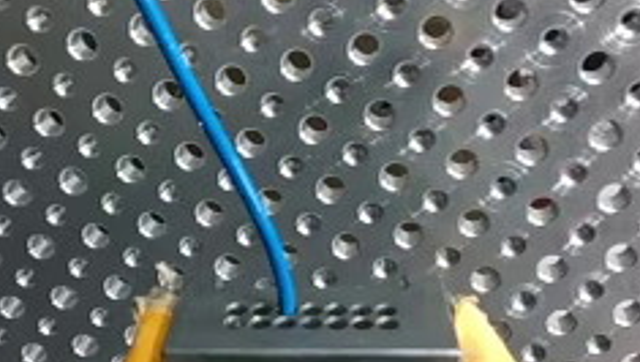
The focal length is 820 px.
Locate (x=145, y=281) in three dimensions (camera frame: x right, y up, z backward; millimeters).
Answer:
(-59, -34, -272)

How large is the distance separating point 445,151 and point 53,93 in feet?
0.39

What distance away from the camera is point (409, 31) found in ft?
0.76

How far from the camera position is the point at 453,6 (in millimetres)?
227

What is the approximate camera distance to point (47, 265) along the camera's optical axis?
27.3 cm

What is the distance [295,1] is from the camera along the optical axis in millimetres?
231

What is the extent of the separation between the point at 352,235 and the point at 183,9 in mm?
87

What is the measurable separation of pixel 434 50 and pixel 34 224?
141 millimetres

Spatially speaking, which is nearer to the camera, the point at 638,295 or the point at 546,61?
the point at 546,61

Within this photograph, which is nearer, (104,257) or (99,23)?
(99,23)

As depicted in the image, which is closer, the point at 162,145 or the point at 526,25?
the point at 526,25

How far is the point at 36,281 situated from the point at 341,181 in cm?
11.3

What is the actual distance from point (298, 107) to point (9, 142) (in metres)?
0.09

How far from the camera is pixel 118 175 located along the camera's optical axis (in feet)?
0.84

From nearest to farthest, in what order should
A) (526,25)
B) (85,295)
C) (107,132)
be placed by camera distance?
(526,25)
(107,132)
(85,295)

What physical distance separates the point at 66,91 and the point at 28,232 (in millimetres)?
52

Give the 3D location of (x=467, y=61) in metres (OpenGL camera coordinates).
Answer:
(0.041, 0.034, -0.233)

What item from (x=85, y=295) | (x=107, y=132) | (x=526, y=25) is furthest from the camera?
(x=85, y=295)

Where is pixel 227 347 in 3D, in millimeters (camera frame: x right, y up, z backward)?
(-12, -22, -108)

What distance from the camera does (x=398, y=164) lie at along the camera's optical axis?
25.1 cm

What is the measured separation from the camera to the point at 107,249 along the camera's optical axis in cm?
26.9

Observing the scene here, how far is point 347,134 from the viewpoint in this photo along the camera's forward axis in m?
0.24

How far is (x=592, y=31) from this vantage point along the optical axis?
226mm
